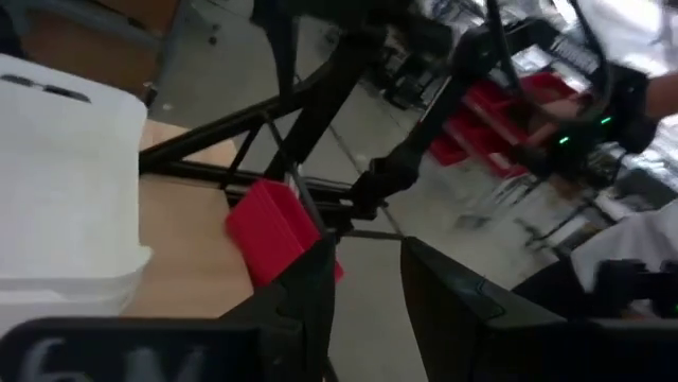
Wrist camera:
The side-to-side move that centers the gripper on the white basket at <64, 202> is nineteen centimetres left.
The approach depth from the fingertips to the white basket at <64, 202> is about eleven centimetres.
